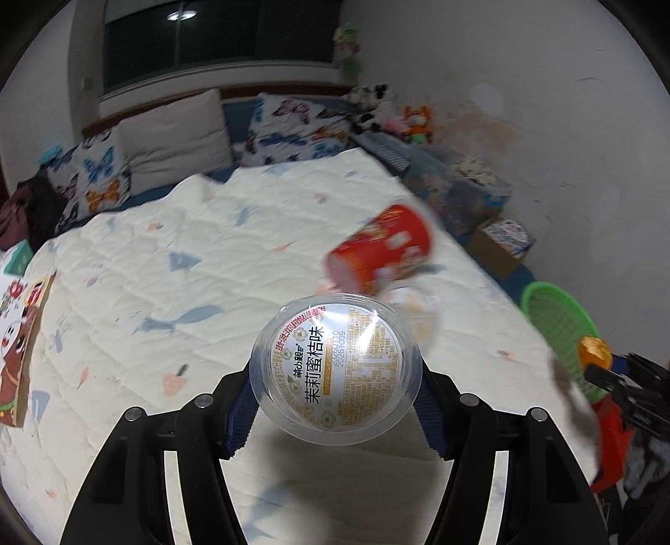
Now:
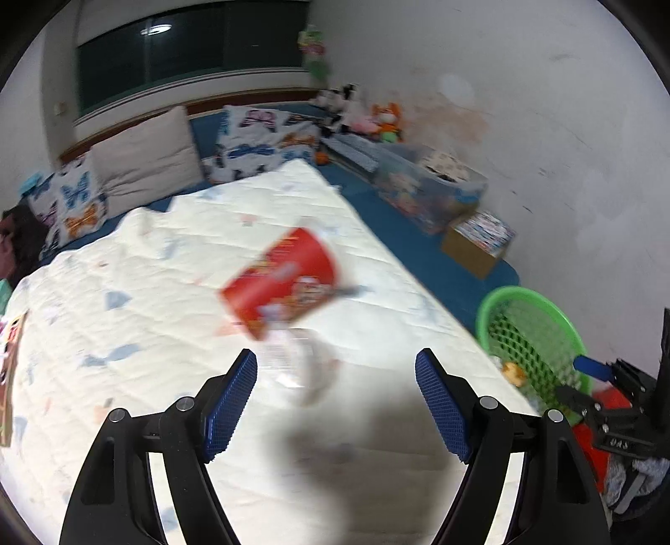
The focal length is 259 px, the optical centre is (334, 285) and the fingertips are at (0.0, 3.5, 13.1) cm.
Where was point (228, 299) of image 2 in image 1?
[342, 260]
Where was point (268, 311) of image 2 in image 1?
[381, 274]
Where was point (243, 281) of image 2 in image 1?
[356, 243]
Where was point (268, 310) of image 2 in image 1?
[381, 273]
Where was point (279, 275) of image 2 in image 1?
[392, 241]
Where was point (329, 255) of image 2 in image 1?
[428, 231]
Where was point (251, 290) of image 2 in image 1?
[367, 253]
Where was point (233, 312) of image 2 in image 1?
[347, 273]
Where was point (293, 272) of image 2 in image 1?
[403, 240]
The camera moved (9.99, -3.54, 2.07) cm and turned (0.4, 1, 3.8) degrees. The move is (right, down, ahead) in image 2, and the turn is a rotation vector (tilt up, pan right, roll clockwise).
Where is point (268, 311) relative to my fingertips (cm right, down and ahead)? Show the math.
Match in image 1: (381, 274)
Lens distortion: small
Without the rotation = (381, 274) rotated by (-0.4, -1, -3.8) degrees = (376, 273)
Shift in x = 376 - 268 = 108 px
Pixels from centre = 376 - 334 = 42 px
Depth = (focal length * move right - pixels from centre * move ahead) / shift = (259 * 9.99 - 42 * 2.07) / 108 = (2587.41 - 86.94) / 108 = 2500.47 / 108 = 23.2 cm
Right of the camera = (x - centre x) * depth / focal length = (268 - 334) * 23.2 / 259 = -5.9 cm
Down from the camera = (y - centre y) * depth / focal length = (311 - 285) * 23.2 / 259 = 2.3 cm
From the fingertips = (right, down, depth) - fingertips = (-5.9, 2.3, 23.2) - (0.0, 3.5, 13.1) = (-5.9, -1.2, 10.1) cm
If I closed now, would that point be between the fingertips? no
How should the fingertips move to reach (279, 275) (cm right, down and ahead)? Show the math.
Match in image 1: (392, 241)
Lens distortion: small
Without the rotation = (392, 241) rotated by (-0.4, -1, -3.8) degrees = (384, 239)
Shift in x = 384 - 279 = 105 px
Pixels from centre = 384 - 334 = 50 px
Depth = (focal length * move right - pixels from centre * move ahead) / shift = (259 * 9.99 - 50 * 2.07) / 105 = (2587.41 - 103.5) / 105 = 2483.91 / 105 = 23.7 cm
Right of the camera = (x - centre x) * depth / focal length = (279 - 334) * 23.7 / 259 = -5.0 cm
Down from the camera = (y - centre y) * depth / focal length = (275 - 285) * 23.7 / 259 = -0.9 cm
From the fingertips = (right, down, depth) - fingertips = (-5.0, -0.9, 23.7) - (0.0, 3.5, 13.1) = (-5.0, -4.4, 10.6) cm
If I closed now, would that point be between the fingertips? no
